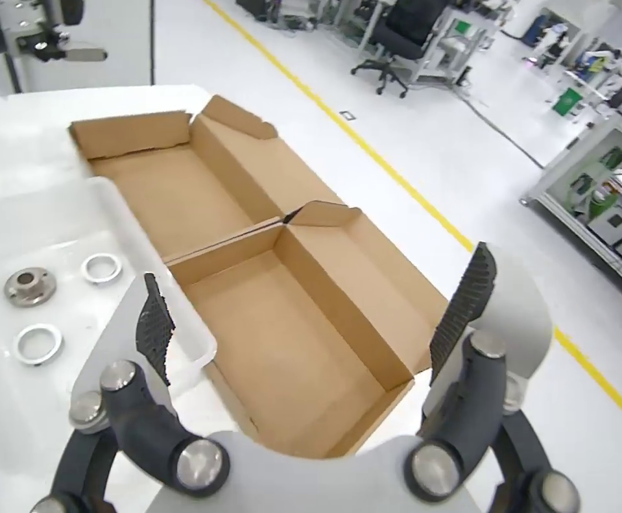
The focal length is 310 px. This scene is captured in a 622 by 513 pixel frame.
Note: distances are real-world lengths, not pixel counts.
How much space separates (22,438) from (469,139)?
3.629 meters

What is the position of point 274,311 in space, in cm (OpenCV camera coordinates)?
(-6.4, 8.9, 49.8)

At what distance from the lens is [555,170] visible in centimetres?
242.7

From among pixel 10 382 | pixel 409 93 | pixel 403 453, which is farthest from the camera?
pixel 409 93

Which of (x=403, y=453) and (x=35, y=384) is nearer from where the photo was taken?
(x=403, y=453)

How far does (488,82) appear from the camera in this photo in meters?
4.433

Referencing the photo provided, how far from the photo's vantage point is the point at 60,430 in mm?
330

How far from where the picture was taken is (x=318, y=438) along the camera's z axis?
406mm

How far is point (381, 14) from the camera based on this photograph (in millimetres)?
3165

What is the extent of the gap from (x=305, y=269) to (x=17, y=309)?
383 mm

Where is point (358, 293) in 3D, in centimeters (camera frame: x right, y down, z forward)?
(7.2, 6.3, 51.3)

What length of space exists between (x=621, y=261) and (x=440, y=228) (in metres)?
1.754

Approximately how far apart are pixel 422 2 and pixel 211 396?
3624 mm

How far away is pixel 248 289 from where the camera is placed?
50.7 cm

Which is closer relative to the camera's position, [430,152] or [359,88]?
[430,152]

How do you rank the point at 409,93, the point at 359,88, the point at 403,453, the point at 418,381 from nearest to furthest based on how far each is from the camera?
1. the point at 403,453
2. the point at 418,381
3. the point at 359,88
4. the point at 409,93

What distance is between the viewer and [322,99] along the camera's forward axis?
2.564 meters

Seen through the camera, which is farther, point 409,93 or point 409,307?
point 409,93

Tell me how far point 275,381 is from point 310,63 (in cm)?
317.2

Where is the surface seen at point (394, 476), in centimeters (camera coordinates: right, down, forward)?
(1.5, 4.1, 5.6)

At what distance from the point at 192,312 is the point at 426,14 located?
352.9cm

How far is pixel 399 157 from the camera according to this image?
241.4cm

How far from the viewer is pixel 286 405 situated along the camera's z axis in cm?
41.8
